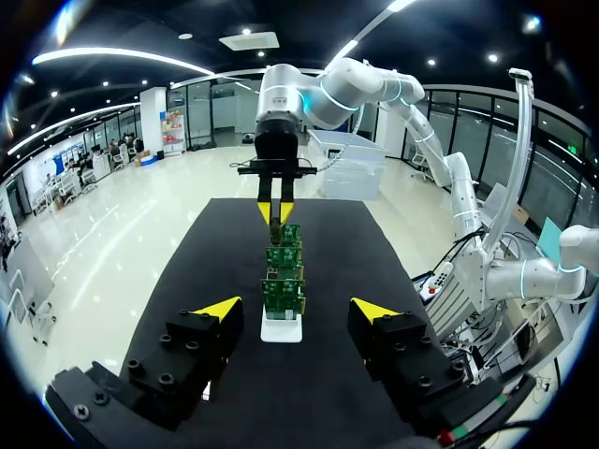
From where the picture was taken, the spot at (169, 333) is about 2.5in away.
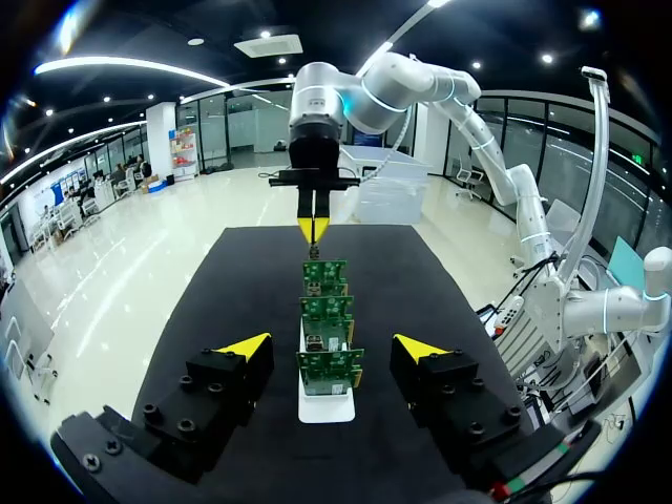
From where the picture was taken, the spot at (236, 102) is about 163.8in away.
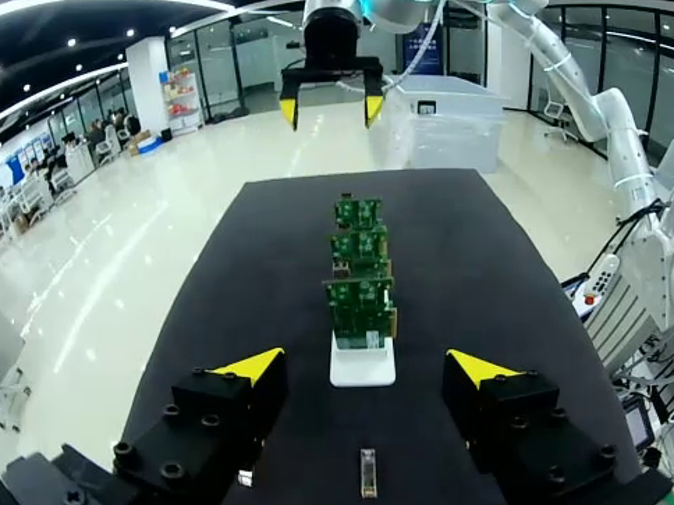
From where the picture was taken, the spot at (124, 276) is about 73.1in away.
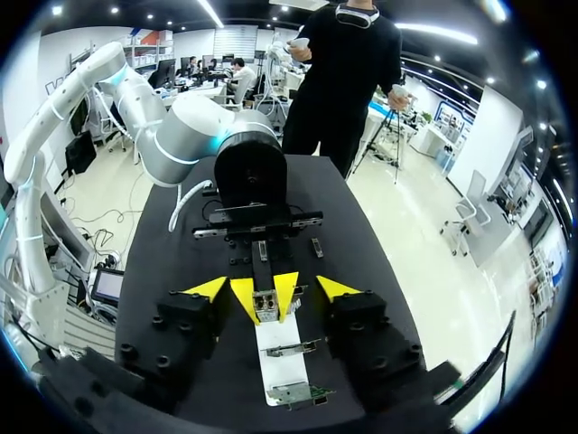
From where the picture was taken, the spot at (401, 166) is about 101.7in away.
